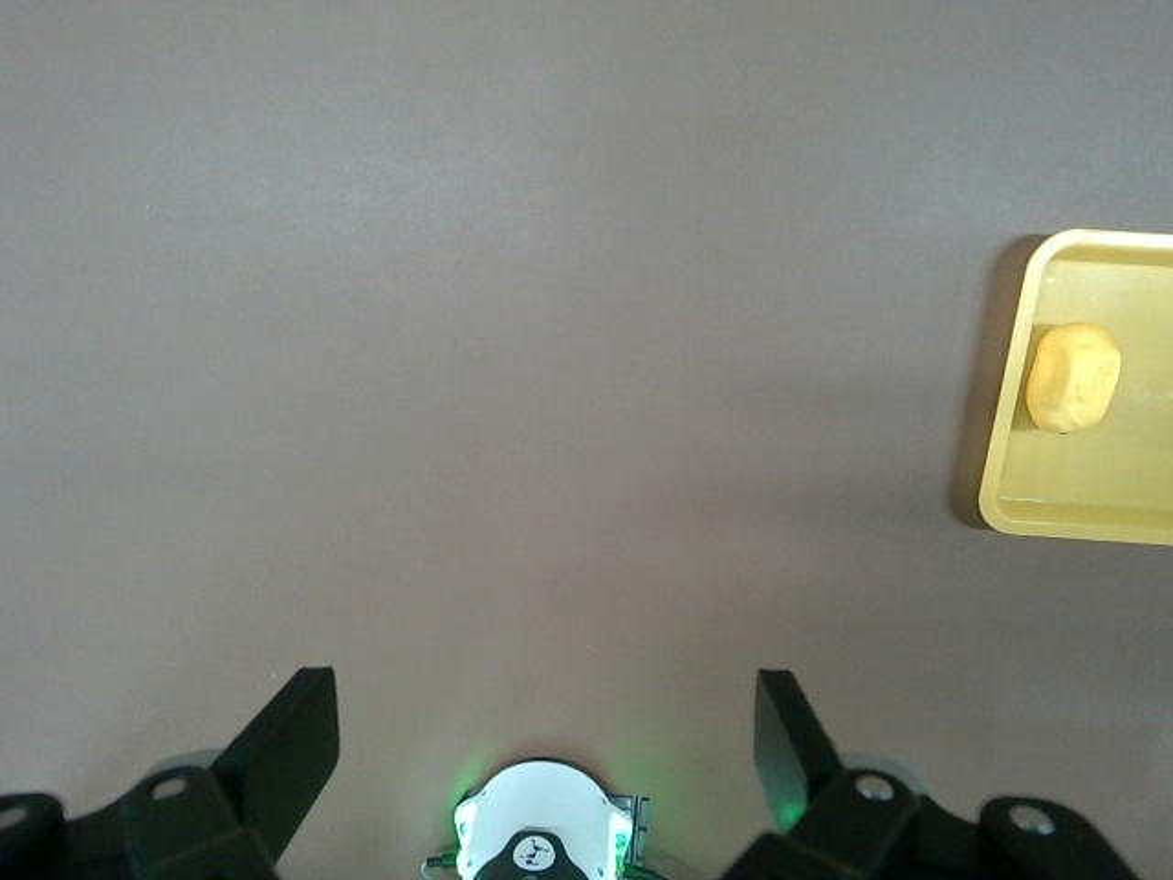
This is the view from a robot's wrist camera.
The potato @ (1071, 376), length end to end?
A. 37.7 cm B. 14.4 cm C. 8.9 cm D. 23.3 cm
C
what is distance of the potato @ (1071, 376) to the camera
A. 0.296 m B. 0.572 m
B
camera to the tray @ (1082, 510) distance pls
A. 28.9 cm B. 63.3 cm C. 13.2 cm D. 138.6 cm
B
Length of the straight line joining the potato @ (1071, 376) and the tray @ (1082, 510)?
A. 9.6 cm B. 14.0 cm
B
